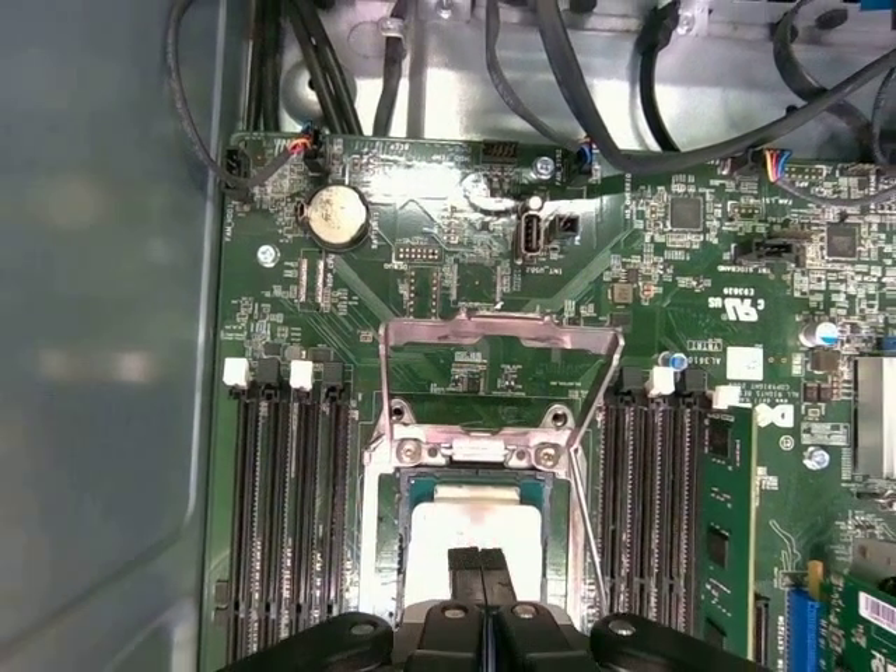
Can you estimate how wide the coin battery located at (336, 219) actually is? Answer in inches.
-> 0.9 inches
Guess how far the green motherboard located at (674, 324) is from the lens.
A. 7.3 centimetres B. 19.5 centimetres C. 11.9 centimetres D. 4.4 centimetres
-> B
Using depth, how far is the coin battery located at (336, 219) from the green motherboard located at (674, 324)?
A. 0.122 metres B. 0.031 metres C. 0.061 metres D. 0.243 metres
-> A
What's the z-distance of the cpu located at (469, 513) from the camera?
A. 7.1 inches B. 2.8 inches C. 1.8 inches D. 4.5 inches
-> A
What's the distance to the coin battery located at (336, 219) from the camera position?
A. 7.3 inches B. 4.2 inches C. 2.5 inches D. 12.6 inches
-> A
